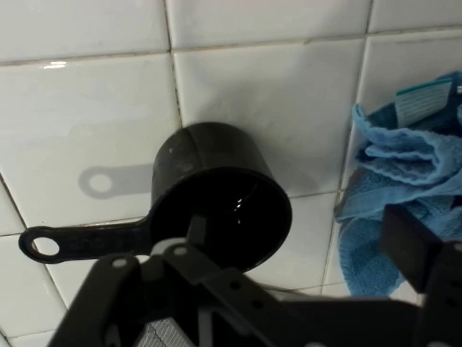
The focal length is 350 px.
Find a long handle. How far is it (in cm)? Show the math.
Pixel: (86, 242)
Edges: (20, 246), (149, 237)
Size in the image = √((149 − 20)² + (246 − 237)²) = 129 px
Physical size ≈ 6.5 cm
Depth = focal length × physical size / size in the image = 350 × 6.5 / 129 = 17.6 cm
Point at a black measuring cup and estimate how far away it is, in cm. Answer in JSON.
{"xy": [218, 196], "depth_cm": 20.4}
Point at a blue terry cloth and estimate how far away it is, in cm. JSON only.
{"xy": [445, 158], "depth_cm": 17.7}
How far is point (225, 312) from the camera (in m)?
0.087
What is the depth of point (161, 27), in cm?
18.0
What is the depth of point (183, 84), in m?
0.198
